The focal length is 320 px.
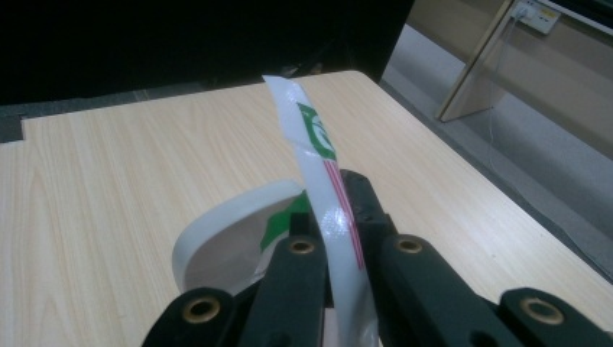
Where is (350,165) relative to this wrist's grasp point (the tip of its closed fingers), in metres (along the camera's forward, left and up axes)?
(0.322, -0.053, 0.018)

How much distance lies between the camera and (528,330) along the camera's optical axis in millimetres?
52

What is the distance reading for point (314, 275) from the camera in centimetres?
6.1

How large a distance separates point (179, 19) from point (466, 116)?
1.655m

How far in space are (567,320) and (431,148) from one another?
0.475 meters

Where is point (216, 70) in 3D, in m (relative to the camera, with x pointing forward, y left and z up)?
(0.918, 0.263, 0.303)

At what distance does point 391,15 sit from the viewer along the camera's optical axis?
3.646ft

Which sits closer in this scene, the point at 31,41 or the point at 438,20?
the point at 31,41

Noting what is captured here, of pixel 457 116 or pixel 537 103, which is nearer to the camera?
pixel 537 103

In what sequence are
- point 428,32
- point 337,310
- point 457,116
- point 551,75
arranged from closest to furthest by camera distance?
point 337,310
point 551,75
point 428,32
point 457,116

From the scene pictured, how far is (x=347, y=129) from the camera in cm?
48.8

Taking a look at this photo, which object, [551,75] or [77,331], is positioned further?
[551,75]

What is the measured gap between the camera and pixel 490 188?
1.504 ft

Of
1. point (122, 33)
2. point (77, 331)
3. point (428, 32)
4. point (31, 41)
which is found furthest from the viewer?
point (428, 32)

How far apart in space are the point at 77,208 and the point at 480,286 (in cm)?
43.0

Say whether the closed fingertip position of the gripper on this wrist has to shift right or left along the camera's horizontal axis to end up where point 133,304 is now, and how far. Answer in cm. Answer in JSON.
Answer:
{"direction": "left", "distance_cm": 15.4}

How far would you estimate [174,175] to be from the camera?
14.34 inches

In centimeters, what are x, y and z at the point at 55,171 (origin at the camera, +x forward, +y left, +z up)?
(33.7, 27.0, 0.3)

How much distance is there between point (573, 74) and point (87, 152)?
5.131 ft

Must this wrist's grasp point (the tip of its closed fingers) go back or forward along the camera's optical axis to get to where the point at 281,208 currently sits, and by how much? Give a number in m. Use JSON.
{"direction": "forward", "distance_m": 0.026}

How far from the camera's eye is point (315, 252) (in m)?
0.068

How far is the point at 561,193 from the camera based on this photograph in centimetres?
152.7

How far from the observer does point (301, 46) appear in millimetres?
1086

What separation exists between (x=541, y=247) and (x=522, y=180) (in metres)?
1.376

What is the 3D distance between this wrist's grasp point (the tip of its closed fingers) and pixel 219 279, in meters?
0.083

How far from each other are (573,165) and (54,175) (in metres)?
2.208

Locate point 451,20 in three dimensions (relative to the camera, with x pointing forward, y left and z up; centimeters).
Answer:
(150.1, -70.1, 73.5)
